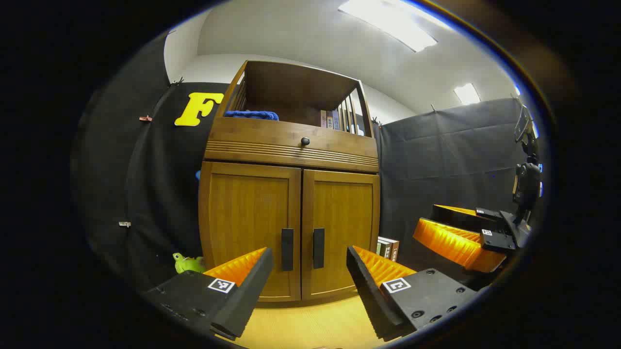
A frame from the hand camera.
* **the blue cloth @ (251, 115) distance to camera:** 47.2 centimetres
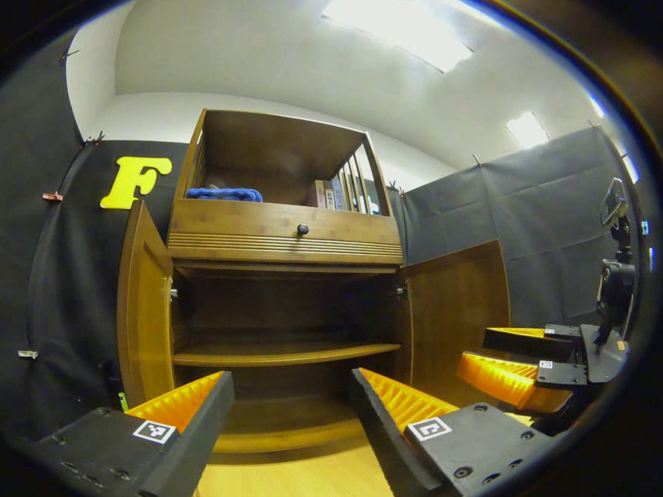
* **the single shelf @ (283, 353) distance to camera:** 49.3 centimetres
